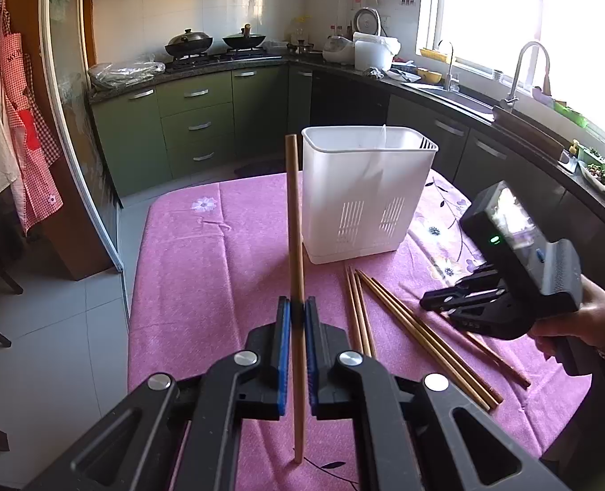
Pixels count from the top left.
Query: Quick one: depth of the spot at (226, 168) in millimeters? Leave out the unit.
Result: 1856
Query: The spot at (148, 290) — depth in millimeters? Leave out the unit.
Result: 301
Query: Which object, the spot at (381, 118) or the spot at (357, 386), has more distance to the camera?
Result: spot at (381, 118)
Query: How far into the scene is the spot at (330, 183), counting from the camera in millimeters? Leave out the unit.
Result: 259
